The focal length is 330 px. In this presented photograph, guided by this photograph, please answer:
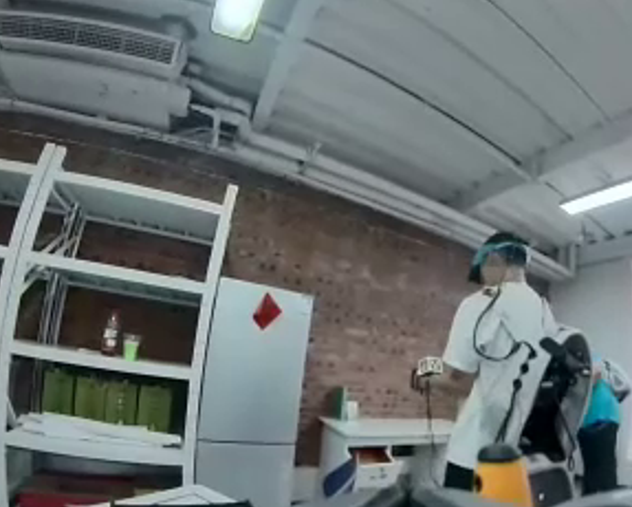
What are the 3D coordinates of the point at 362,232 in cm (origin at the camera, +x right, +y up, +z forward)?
(39.3, 18.6, 289.1)

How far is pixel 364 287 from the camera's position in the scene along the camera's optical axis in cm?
276.5

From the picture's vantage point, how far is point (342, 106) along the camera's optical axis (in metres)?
2.412

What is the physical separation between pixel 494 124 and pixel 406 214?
1057mm

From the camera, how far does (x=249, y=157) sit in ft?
8.075

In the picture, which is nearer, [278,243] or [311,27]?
[311,27]

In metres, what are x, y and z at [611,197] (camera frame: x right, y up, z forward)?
(2.098, 0.528, 1.871)

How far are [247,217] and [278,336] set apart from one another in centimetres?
111.4

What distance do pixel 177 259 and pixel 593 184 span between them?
341.4 centimetres

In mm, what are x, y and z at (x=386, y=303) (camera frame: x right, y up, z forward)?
(602, -421, 2806)

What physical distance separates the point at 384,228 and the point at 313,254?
73.4 centimetres

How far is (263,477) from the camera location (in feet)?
5.128

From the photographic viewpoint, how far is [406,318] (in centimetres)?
284.2

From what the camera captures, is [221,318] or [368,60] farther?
[368,60]

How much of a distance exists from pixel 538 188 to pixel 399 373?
2143 millimetres

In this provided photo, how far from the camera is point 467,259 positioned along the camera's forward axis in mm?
3293

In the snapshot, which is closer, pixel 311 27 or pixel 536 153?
pixel 311 27

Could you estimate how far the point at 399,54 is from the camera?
1.876 m

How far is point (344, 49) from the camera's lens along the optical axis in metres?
1.944

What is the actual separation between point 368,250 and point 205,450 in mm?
1987

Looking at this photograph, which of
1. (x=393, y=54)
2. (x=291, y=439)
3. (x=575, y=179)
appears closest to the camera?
(x=291, y=439)

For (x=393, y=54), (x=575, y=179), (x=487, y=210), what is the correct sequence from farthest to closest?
(x=487, y=210) > (x=575, y=179) > (x=393, y=54)

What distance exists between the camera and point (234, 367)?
168.1 centimetres
